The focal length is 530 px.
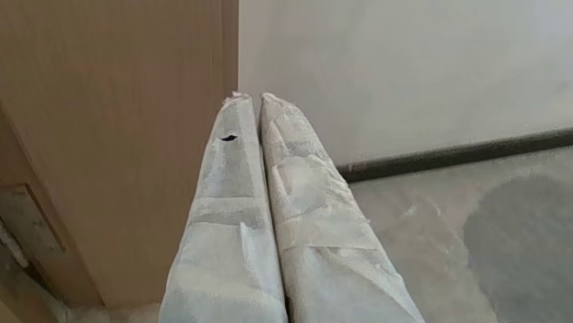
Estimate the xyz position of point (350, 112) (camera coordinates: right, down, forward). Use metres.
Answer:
(0.091, -0.073, 0.806)

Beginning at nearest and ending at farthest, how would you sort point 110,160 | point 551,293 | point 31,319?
point 110,160 → point 31,319 → point 551,293

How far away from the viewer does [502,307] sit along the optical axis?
851 millimetres

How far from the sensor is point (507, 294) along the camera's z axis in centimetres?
86.4

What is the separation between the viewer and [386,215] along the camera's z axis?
92.4 cm

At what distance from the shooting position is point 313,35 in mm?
651

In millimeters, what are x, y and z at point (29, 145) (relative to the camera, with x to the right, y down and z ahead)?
(-221, -13, 432)

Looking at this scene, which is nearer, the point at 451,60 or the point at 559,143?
the point at 451,60

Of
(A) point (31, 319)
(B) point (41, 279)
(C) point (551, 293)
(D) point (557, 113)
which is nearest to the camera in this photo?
(A) point (31, 319)

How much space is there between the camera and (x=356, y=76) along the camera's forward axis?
0.739m

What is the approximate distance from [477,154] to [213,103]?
672 mm

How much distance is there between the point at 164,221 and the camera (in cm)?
59.3

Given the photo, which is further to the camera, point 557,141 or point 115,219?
point 557,141

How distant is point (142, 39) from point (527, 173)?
822 mm

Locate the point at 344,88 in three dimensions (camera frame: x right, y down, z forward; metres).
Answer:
(0.077, -0.101, 0.753)

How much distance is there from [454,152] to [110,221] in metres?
0.640

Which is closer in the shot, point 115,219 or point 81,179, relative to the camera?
point 81,179

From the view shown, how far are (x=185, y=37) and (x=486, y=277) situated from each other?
679mm

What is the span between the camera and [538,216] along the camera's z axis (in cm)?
95.0

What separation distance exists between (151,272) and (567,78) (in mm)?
688

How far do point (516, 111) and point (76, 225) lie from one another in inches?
28.16

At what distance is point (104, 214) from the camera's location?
548 mm

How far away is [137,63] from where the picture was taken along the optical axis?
390 mm
